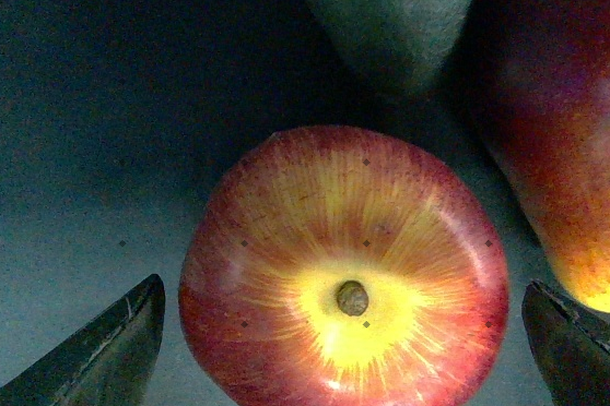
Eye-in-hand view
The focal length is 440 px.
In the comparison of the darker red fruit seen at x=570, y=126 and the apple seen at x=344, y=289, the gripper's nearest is the apple.
